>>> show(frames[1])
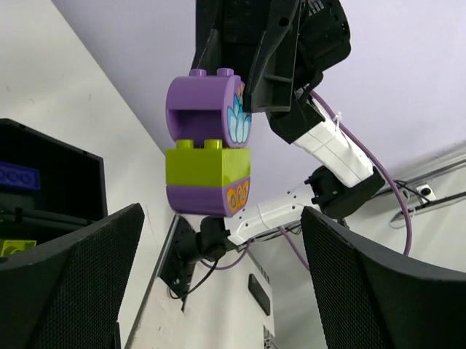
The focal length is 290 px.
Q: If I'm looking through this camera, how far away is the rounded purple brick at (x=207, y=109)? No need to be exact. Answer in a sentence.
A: The rounded purple brick at (x=207, y=109) is at a depth of 14 cm.
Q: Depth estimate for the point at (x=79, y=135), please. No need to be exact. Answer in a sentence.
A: Along the camera's viewing axis, the point at (x=79, y=135) is 54 cm out.
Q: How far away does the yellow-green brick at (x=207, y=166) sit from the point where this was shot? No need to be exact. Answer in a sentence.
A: The yellow-green brick at (x=207, y=166) lies at roughly 14 cm from the camera.
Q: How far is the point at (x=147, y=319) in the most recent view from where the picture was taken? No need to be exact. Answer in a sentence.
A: The distance from the camera to the point at (x=147, y=319) in the most recent view is 50 cm.
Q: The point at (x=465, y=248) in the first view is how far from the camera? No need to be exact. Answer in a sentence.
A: The point at (x=465, y=248) in the first view lies at roughly 113 cm from the camera.
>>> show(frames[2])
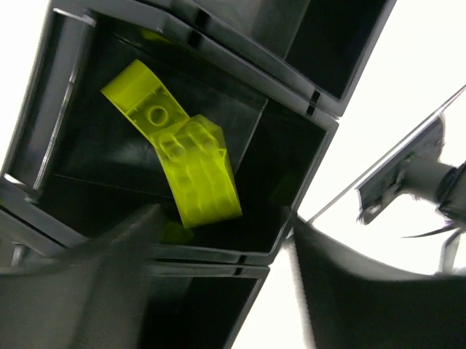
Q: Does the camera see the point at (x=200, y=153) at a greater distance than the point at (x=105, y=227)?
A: Yes.
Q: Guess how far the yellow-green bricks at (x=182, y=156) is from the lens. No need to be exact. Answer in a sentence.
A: From the lens, the yellow-green bricks at (x=182, y=156) is about 18 cm away.
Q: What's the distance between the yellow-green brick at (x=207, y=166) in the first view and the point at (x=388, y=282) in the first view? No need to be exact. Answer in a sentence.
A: The distance separating the yellow-green brick at (x=207, y=166) in the first view and the point at (x=388, y=282) in the first view is roughly 9 cm.
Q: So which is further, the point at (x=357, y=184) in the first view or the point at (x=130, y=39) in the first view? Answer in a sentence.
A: Of the point at (x=357, y=184) in the first view and the point at (x=130, y=39) in the first view, the one sitting further away is the point at (x=130, y=39) in the first view.
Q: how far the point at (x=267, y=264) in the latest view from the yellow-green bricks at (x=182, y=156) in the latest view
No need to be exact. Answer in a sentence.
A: In the real scene, the point at (x=267, y=264) in the latest view and the yellow-green bricks at (x=182, y=156) in the latest view are separated by 11 cm, point to point.
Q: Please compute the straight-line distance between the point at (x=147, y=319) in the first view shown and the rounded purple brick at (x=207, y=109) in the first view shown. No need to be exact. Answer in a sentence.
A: The real-world distance between the point at (x=147, y=319) in the first view shown and the rounded purple brick at (x=207, y=109) in the first view shown is approximately 48 cm.
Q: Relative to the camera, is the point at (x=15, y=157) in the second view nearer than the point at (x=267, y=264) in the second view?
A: Yes.
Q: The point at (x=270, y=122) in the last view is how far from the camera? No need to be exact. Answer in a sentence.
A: Relative to the camera, the point at (x=270, y=122) in the last view sits at a depth of 24 cm.
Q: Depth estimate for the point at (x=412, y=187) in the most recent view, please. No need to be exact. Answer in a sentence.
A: The point at (x=412, y=187) in the most recent view has a depth from the camera of 40 cm.
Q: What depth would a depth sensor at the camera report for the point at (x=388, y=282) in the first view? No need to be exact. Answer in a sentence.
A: The point at (x=388, y=282) in the first view is at a depth of 7 cm.
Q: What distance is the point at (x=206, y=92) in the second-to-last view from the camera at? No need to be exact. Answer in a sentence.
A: The z-distance from the camera to the point at (x=206, y=92) in the second-to-last view is 14 cm.
